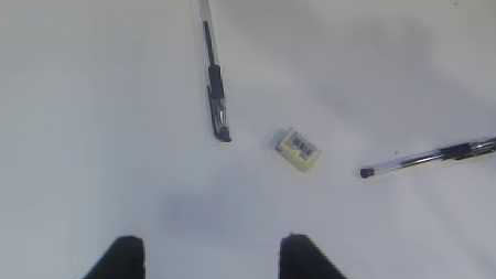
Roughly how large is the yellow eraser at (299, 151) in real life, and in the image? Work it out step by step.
True span ~ 3.3 cm
Edges: (283, 137), (314, 164)
Span in the image = sqrt((314 - 283)**2 + (164 - 137)**2) = 41 px
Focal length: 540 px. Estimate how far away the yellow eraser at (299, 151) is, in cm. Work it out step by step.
Distance = focal length * true span / span in the image = 540 * 3.3 / 41 = 43.5 cm
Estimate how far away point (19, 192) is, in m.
0.383
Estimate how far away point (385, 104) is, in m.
0.494
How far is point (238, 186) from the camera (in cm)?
42.7
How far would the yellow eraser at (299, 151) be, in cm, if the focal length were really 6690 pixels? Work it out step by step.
Distance = focal length * true span / span in the image = 6690 * 3.3 / 41 = 538.5 cm
